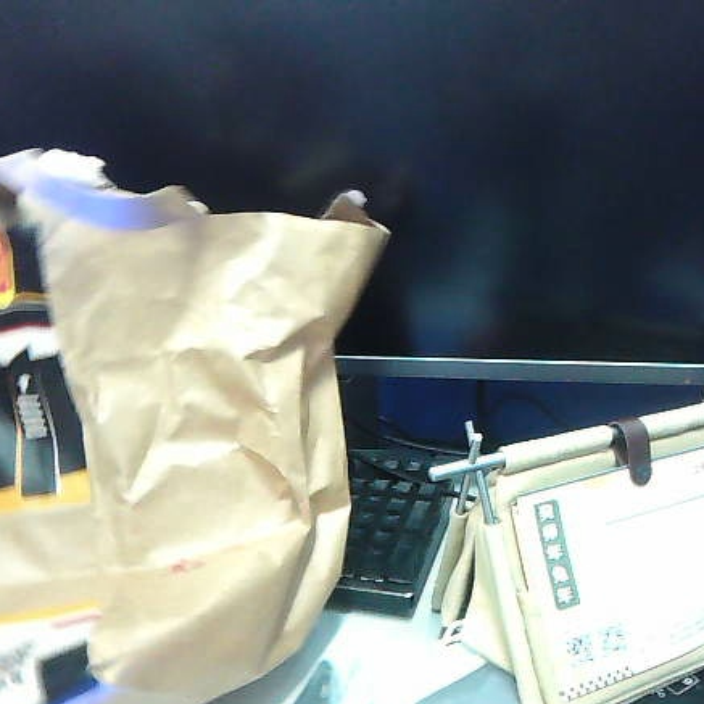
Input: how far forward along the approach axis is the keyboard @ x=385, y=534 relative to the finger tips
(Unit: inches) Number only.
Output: 13.2
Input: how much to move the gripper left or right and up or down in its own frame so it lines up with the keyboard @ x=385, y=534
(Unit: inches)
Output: 0.6 left, then 11.5 down
